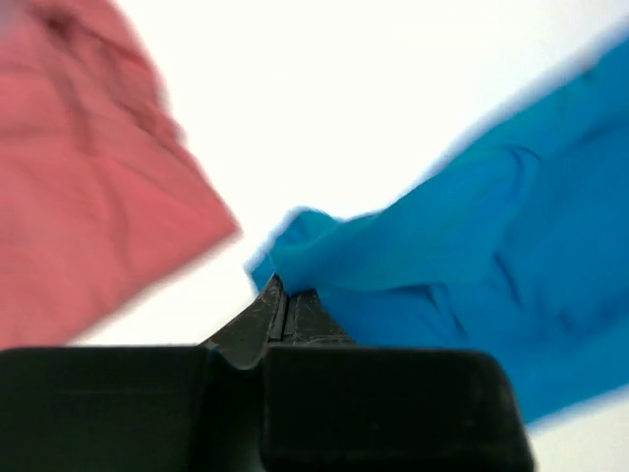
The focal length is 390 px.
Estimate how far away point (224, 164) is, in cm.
31.6
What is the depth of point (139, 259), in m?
0.286
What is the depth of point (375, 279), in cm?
29.1
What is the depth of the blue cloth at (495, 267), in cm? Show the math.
Real size ≈ 21.2 cm
Edge pixels: (444, 167), (566, 404)
Size in the image = √((566 - 444)² + (404 - 167)²) = 267 px
Depth = focal length · real size / size in the image = 390 · 21.2 / 267 = 31.0 cm
